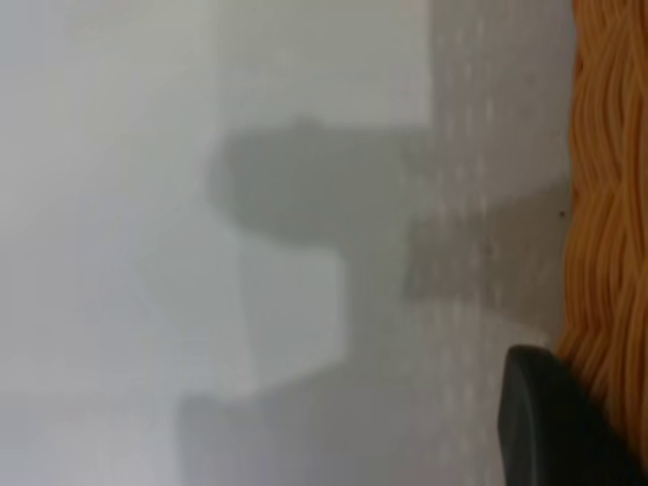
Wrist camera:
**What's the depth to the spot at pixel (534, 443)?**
I'd say 94 millimetres.

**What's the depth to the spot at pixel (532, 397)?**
I'd say 105 millimetres.

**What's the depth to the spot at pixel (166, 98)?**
I'd say 160 millimetres.

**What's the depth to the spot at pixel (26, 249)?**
I'd say 164 millimetres.

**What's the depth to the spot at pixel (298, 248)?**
I'd say 162 millimetres.

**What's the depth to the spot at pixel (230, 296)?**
I'd say 164 millimetres.

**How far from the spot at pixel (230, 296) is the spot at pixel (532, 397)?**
The distance is about 85 millimetres.

